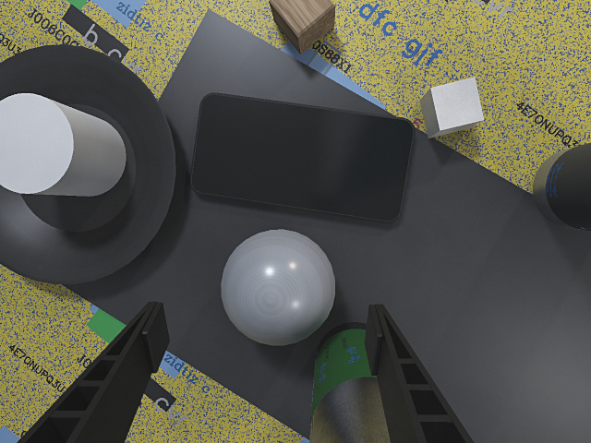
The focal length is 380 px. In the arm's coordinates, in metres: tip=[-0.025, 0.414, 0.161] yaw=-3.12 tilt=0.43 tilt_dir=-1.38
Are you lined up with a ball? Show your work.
Ball: at (278, 287)
Spot straight below the gripper: (286, 283)
Error right in the image ≈ -0.004 m
Error up in the image ≈ -0.002 m
Image right, in the arm's axes = (cos(yaw), sin(yaw)) = (cos(-3.12), sin(-3.12)) = (-1.000, -0.022)
Image up, in the arm's axes = (-sin(yaw), cos(yaw)) = (0.022, -1.000)
Move = error right * image right + error up * image up = -0.004 * (-1.000, -0.022) + (-0.002) * (0.022, -1.000) = (0.004, 0.002) m
New position = tip + move = (-0.025, 0.414) + (0.004, 0.002) = (-0.021, 0.416) m
Distance to move = sqrt(0.004^2 + 0.002^2) = 0.004 m
Lined up (within 0.02 m)? 0.004 < 0.02, so yes
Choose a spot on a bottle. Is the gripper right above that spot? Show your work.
Bottle: at (345, 390)
Spot straight below the gripper: (286, 283)
Error right in the image ≈ 0.030 m
Error up in the image ≈ -0.043 m
Image right, in the arm's axes = (cos(yaw), sin(yaw)) = (cos(-3.12), sin(-3.12)) = (-1.000, -0.022)
Image up, in the arm's axes = (-sin(yaw), cos(yaw)) = (0.022, -1.000)
Move = error right * image right + error up * image up = 0.030 * (-1.000, -0.022) + (-0.043) * (0.022, -1.000) = (-0.031, 0.042) m
New position = tip + move = (-0.025, 0.414) + (-0.031, 0.042) = (-0.056, 0.456) m
Distance to move = sqrt((-0.031)^2 + 0.042^2) = 0.052 m
Lined up (within 0.02 m)? 0.052 >= 0.02, so no
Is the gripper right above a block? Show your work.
Block: at (452, 107)
Spot straight below the gripper: (286, 283)
Error right in the image ≈ 0.095 m
Error up in the image ≈ 0.102 m
Image right, in the arm's axes = (cos(yaw), sin(yaw)) = (cos(-3.12), sin(-3.12)) = (-1.000, -0.022)
Image up, in the arm's axes = (-sin(yaw), cos(yaw)) = (0.022, -1.000)
Move = error right * image right + error up * image up = 0.095 * (-1.000, -0.022) + 0.102 * (0.022, -1.000) = (-0.093, -0.104) m
New position = tip + move = (-0.025, 0.414) + (-0.093, -0.104) = (-0.118, 0.310) m
Distance to move = sqrt((-0.093)^2 + (-0.104)^2) = 0.140 m
Lined up (within 0.02 m)? 0.140 >= 0.02, so no
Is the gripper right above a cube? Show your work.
Cube: at (303, 20)
Spot straight below the gripper: (286, 283)
Error right in the image ≈ 0.004 m
Error up in the image ≈ 0.155 m
Image right, in the arm's axes = (cos(yaw), sin(yaw)) = (cos(-3.12), sin(-3.12)) = (-1.000, -0.022)
Image up, in the arm's axes = (-sin(yaw), cos(yaw)) = (0.022, -1.000)
Move = error right * image right + error up * image up = 0.004 * (-1.000, -0.022) + 0.155 * (0.022, -1.000) = (-0.001, -0.155) m
New position = tip + move = (-0.025, 0.414) + (-0.001, -0.155) = (-0.026, 0.259) m
Distance to move = sqrt((-0.001)^2 + (-0.155)^2) = 0.155 m
Lined up (within 0.02 m)? 0.155 >= 0.02, so no
